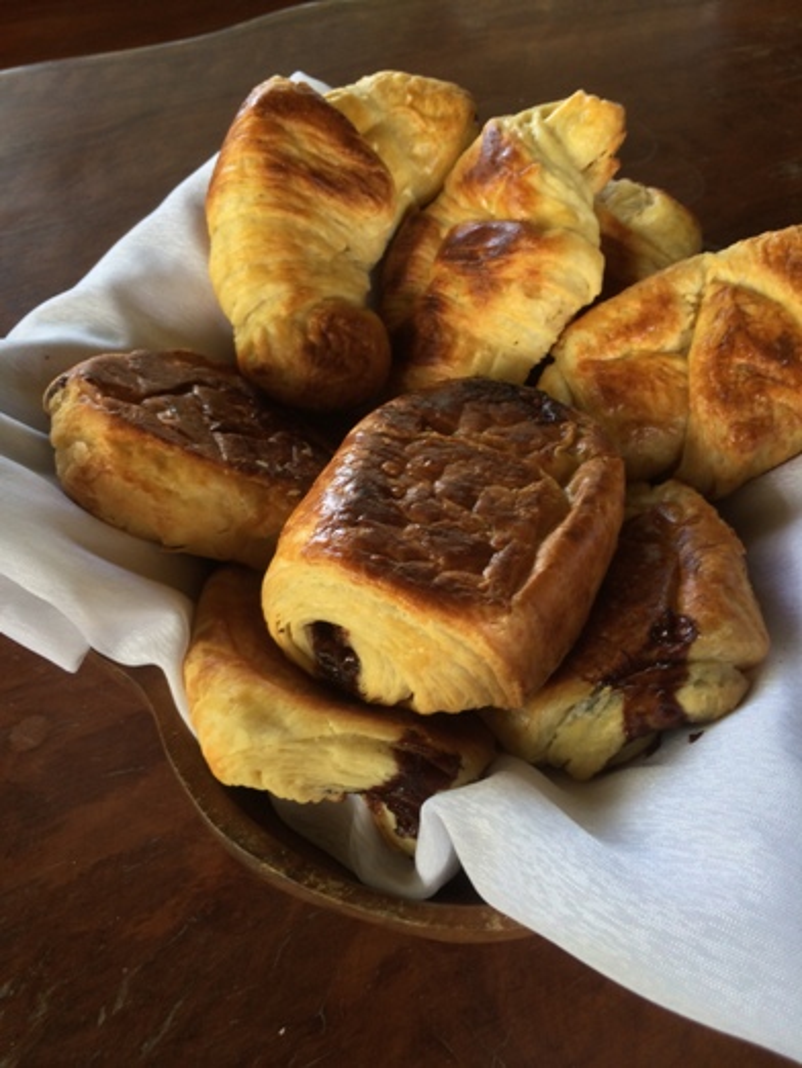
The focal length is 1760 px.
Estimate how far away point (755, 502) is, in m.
0.515
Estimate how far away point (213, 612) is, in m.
0.471
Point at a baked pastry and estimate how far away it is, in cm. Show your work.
Pixel: (447, 547)
Edge pixels: (303, 665), (594, 428)
Apparent size = √((594 − 303)² + (665 − 428)²) = 375 px
Actual size ≈ 9.5 cm
Depth = focal length × actual size ÷ apparent size = 1760 × 9.5 ÷ 375 = 44.6 cm
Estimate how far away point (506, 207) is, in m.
0.539
